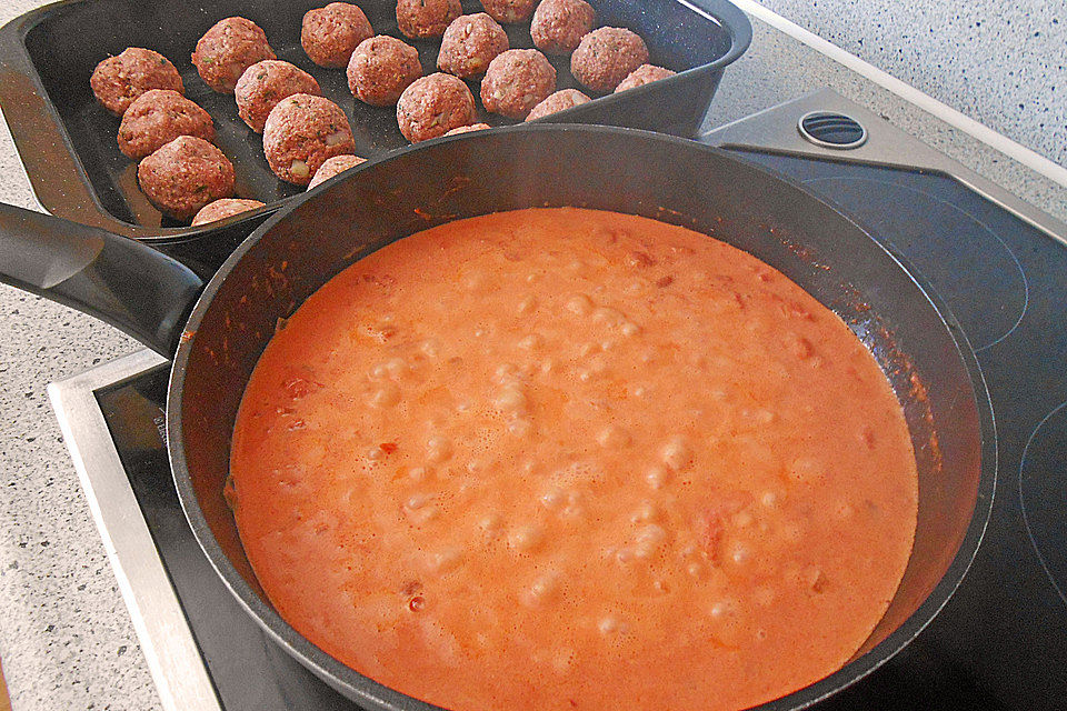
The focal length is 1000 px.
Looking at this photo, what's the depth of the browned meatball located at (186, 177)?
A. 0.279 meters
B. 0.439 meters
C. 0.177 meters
B.
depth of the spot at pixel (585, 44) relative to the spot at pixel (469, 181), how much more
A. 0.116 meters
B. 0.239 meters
A.
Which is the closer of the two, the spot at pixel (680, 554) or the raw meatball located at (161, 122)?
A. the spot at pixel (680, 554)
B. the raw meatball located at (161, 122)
A.
